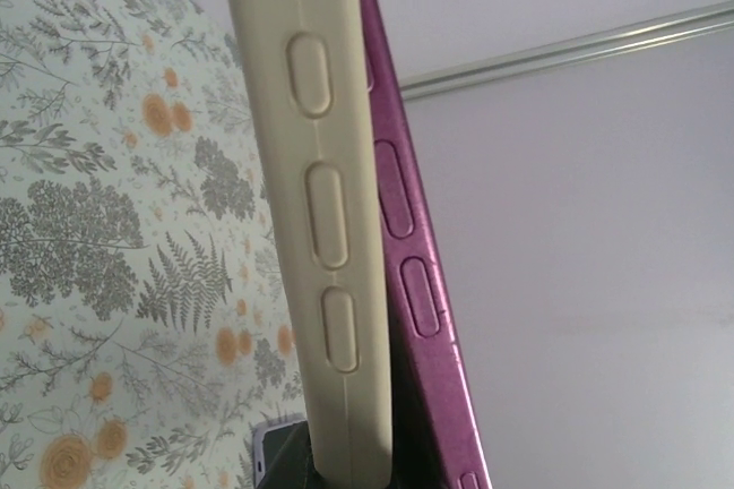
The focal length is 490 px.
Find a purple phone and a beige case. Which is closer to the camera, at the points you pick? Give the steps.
Purple phone: pixel (430, 367), depth ≈ 7.1 cm
Beige case: pixel (300, 36), depth ≈ 5.1 cm
Depths: 5.1 < 7.1
Closer: beige case
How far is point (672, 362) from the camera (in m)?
0.702
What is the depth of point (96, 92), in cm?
38.5
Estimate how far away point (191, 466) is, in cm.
43.7
